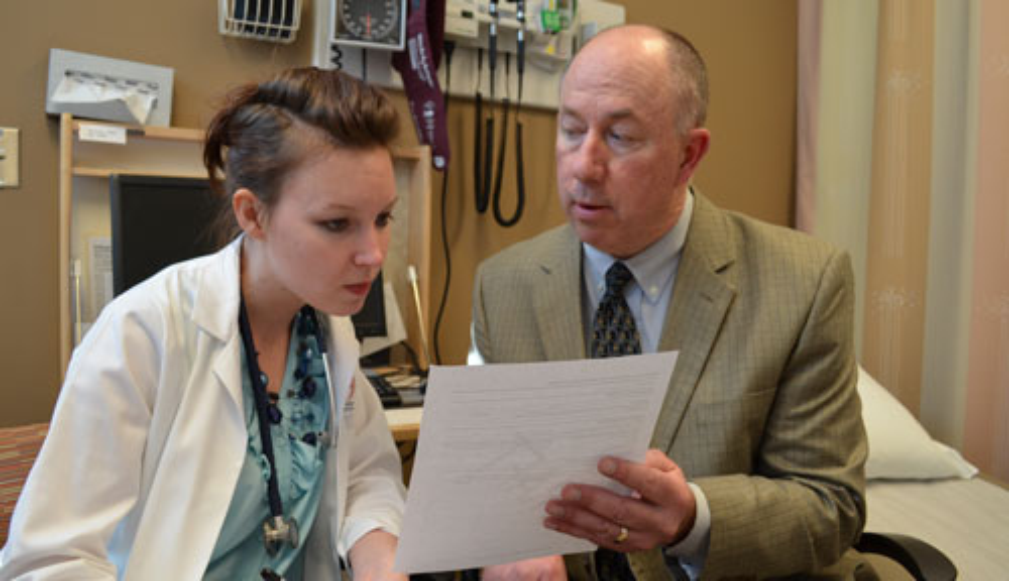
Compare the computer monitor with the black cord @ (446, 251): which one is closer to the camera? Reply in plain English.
The computer monitor sits closer.
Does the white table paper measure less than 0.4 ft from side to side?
no
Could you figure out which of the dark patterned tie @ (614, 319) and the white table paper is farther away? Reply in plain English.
It's the dark patterned tie.
